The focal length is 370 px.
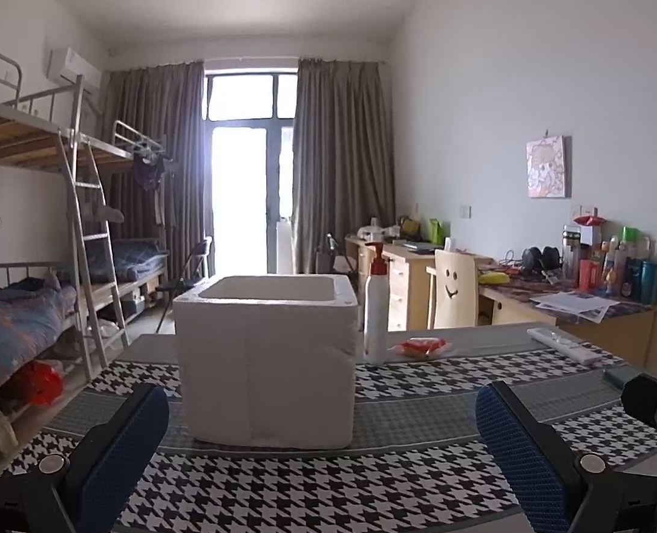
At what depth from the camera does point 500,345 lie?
26.61 inches

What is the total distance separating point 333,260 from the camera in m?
3.638

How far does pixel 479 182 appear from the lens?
2292mm

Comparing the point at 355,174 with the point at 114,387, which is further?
the point at 355,174

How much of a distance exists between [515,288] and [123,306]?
9.979 ft

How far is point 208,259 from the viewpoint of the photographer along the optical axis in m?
4.022

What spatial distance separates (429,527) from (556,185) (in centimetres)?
174.1

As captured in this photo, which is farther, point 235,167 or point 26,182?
point 235,167

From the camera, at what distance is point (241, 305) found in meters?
0.337

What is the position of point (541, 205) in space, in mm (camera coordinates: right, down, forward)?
(1092, -317, 1679)

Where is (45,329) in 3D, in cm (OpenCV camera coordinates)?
(-118.4, 25.7, 121.5)

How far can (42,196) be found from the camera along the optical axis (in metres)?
2.630

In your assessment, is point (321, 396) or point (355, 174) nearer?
point (321, 396)

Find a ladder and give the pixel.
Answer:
(89, 254)

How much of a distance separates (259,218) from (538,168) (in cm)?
311.9

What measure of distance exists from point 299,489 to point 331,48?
14.751ft

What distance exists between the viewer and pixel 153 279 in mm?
3418

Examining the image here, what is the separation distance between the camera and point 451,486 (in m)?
0.294
